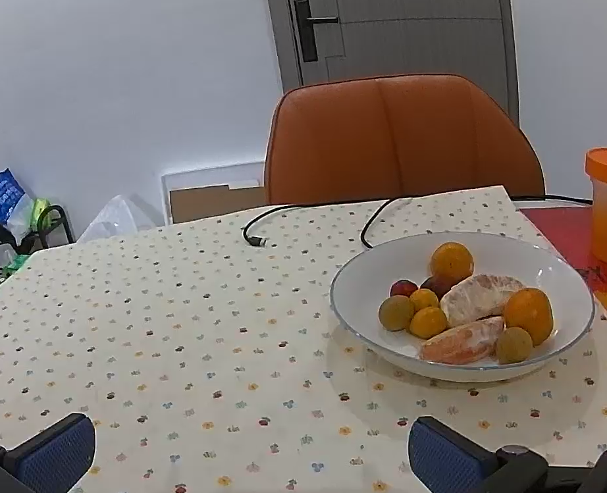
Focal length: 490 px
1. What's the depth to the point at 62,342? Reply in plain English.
Close to 426 mm.
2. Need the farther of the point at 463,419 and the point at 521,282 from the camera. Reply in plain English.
The point at 521,282 sits farther back.
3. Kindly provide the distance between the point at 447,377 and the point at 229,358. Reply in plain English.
Estimated: 170 mm.
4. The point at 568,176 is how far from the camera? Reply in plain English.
About 1407 mm from the camera.
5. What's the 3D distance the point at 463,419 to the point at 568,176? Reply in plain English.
approx 1391 mm
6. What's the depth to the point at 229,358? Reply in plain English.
About 374 mm from the camera.
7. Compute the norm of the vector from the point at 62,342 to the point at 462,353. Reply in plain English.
About 357 mm, straight-line.
